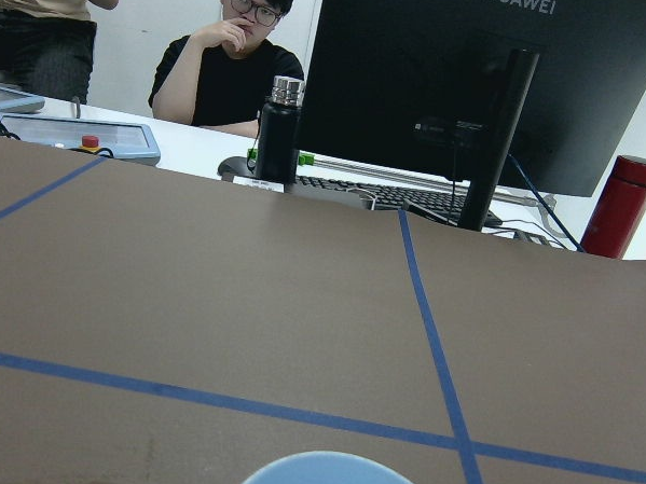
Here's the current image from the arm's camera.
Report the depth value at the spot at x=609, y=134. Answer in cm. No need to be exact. 80
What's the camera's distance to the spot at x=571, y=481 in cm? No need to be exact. 29
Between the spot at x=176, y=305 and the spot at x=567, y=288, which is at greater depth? spot at x=567, y=288
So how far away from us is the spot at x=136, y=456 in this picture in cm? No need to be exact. 25
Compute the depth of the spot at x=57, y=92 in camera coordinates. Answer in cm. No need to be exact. 148
